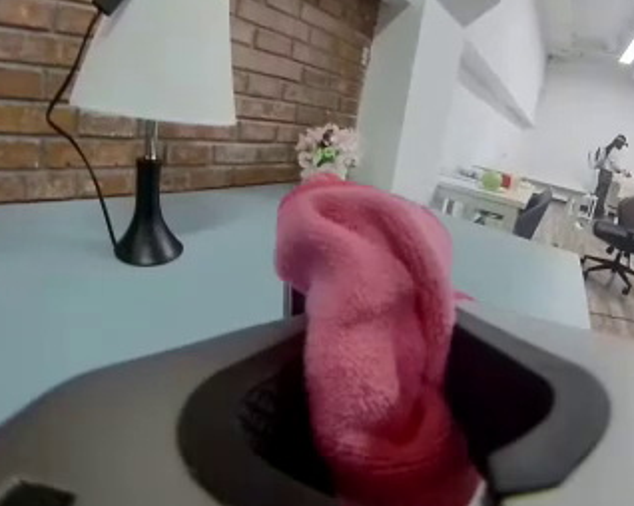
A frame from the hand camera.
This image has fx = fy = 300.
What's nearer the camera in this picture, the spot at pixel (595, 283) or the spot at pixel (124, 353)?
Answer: The spot at pixel (124, 353).
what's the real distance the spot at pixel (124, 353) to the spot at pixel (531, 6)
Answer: 12.2 feet.
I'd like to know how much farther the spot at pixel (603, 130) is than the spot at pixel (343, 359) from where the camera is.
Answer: 9.8 feet.
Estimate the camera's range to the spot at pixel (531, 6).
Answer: 6.0 feet.
